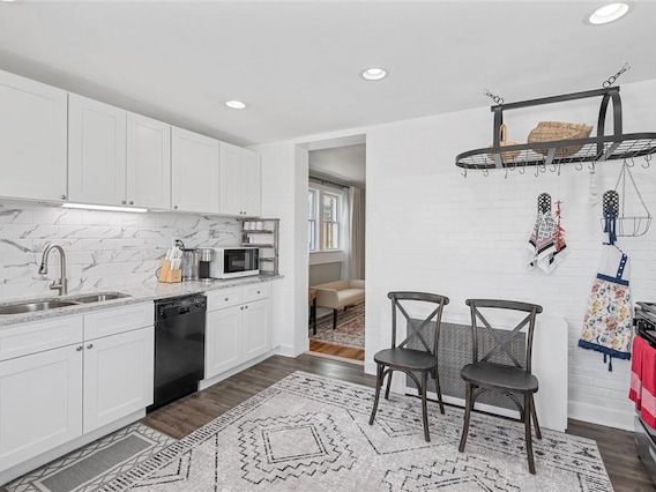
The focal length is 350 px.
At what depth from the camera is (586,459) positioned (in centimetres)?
215

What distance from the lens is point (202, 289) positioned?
3.12 meters

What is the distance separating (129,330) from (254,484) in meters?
1.37

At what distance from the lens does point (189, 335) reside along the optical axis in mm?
3022

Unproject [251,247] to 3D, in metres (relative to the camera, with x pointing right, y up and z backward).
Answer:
(-0.89, -0.02, -4.13)

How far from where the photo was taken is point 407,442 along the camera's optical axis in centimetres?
234

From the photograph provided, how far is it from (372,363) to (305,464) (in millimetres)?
1563

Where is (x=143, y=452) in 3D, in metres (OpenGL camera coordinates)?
(-1.17, -1.31, -2.28)

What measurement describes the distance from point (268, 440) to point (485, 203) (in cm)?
250

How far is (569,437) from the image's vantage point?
2397 mm

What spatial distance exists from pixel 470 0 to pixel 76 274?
329 centimetres

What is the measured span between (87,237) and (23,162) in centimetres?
86

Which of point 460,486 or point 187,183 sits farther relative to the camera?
point 187,183

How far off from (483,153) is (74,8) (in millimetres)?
2464

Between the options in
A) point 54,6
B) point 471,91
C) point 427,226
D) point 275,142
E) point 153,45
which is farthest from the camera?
point 275,142

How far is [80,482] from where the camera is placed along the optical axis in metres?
2.02

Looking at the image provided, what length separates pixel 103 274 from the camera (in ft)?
10.2

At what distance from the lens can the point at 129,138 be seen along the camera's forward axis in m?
2.86

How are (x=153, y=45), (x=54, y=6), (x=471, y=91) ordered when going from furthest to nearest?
(x=471, y=91) → (x=153, y=45) → (x=54, y=6)

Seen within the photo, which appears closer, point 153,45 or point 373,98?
point 153,45

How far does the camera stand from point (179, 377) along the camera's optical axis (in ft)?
9.68

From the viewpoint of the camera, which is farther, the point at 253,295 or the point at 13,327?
the point at 253,295

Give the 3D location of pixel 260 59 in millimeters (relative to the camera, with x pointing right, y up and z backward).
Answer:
(-423, 1178, -2240)
